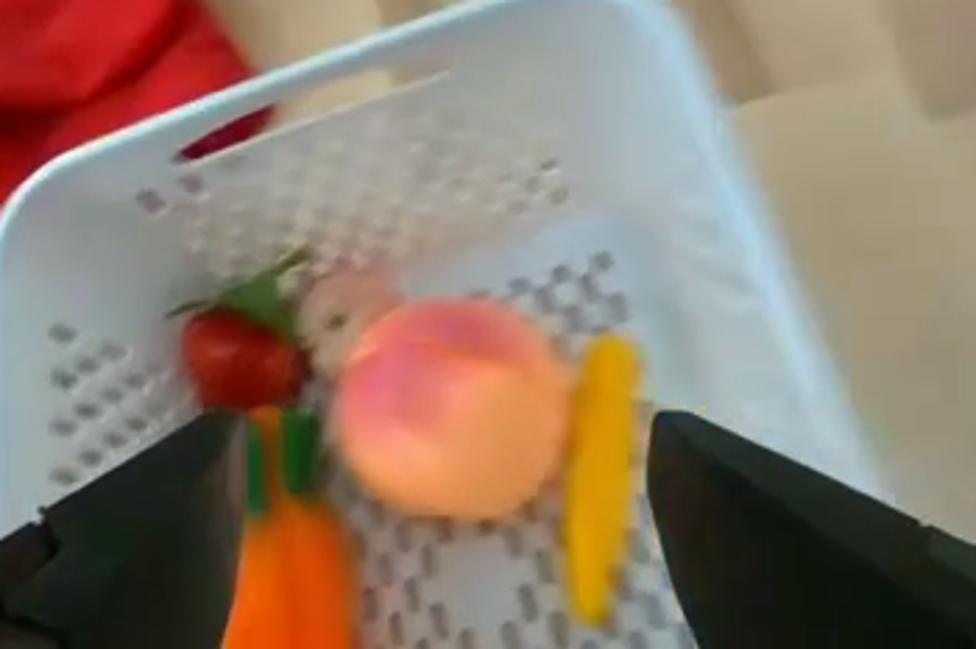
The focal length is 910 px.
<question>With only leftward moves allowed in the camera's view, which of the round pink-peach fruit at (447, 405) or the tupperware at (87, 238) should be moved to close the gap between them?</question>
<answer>the round pink-peach fruit</answer>
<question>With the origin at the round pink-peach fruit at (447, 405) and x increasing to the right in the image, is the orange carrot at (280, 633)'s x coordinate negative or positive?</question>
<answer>negative</answer>
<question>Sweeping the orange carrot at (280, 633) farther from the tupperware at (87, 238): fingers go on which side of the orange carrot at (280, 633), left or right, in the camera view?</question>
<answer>left</answer>
